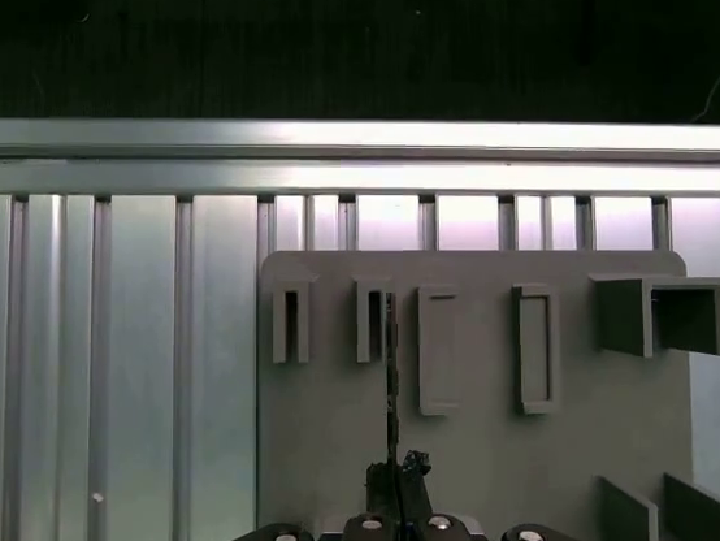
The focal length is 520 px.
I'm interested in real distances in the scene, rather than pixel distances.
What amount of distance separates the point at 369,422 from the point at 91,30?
3.758 feet

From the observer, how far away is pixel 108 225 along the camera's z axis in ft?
0.820

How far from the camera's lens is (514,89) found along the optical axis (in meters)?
1.096

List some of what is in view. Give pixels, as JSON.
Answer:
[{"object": "ram", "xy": [391, 377]}]

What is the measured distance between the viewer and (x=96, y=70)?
3.475ft

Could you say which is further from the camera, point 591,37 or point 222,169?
point 591,37

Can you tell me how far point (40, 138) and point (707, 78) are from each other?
1.323 meters

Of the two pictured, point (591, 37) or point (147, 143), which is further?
point (591, 37)

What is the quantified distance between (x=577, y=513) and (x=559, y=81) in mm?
1057

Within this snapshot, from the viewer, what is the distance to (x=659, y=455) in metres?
0.247

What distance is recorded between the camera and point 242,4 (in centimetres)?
107.3

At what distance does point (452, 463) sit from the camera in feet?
0.799

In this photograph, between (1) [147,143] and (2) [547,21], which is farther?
(2) [547,21]

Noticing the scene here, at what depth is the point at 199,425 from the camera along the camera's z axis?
0.805 ft

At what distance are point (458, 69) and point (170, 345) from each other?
3.309 ft

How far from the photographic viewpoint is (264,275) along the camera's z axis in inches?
9.64

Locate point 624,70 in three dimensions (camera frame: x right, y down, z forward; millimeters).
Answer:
(577, -436, 1113)

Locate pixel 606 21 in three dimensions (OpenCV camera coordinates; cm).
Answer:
(54.0, -54.6, 111.6)
